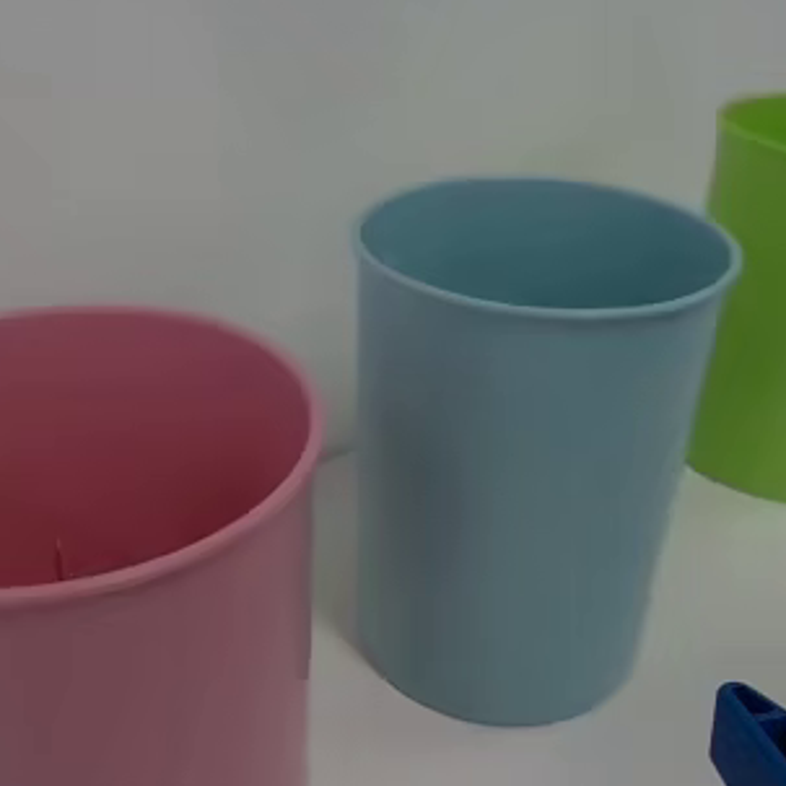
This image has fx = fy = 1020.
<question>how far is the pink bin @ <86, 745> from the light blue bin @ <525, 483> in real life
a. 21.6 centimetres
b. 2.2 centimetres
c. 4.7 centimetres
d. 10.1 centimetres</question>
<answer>a. 21.6 centimetres</answer>
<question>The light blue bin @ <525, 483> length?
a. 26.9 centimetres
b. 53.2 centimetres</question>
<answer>a. 26.9 centimetres</answer>
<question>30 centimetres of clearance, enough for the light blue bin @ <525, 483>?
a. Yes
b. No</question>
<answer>a. Yes</answer>
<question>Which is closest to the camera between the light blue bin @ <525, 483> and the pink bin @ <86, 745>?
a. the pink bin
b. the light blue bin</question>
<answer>a. the pink bin</answer>
